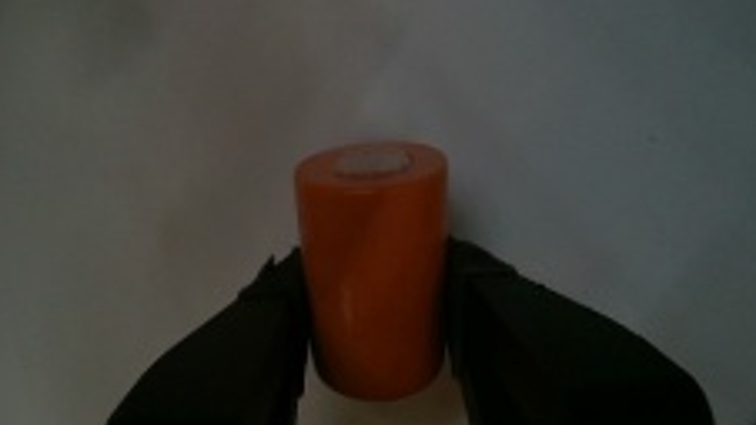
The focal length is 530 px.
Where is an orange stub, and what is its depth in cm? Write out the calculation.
Pixel: (372, 219)
Edges: (306, 269), (443, 269)
Apparent size = 443 - 306 = 137 px
Real size ≈ 3.0 cm
Distance from the camera = focal length · real size / apparent size = 530 · 3.0 / 137 = 11.6 cm
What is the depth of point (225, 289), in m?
0.170
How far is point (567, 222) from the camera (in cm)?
14.3
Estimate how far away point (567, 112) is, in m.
0.140
